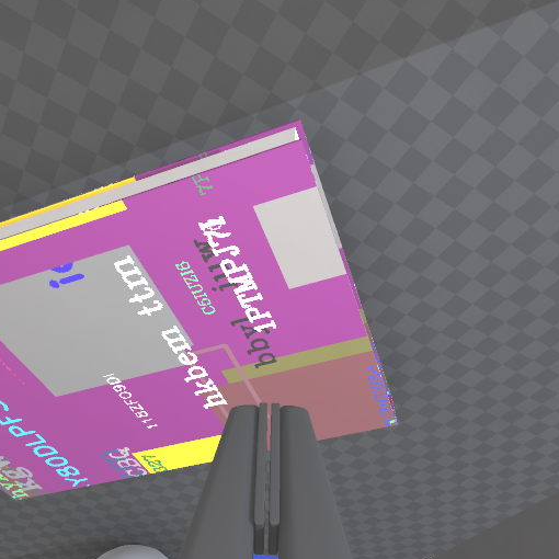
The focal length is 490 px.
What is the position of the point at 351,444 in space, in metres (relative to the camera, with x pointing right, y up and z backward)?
(0.036, -0.082, -0.242)

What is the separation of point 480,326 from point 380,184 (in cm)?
7.7

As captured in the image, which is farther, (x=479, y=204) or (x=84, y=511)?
(x=84, y=511)

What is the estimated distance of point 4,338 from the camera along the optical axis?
17.6cm

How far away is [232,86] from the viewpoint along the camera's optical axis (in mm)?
137

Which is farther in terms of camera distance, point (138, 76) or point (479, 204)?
point (479, 204)

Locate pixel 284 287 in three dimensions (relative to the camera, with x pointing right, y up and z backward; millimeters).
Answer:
(2, -3, -161)

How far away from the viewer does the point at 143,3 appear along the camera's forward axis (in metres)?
0.12

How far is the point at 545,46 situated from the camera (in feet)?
0.43

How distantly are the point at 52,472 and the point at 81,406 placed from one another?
57 mm

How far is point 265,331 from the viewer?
17.3 cm

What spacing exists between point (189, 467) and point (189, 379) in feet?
0.29

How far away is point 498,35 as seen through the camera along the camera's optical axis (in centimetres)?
12.9

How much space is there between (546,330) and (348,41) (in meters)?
0.14

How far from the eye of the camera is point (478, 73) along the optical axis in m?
0.14

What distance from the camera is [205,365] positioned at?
0.18 meters
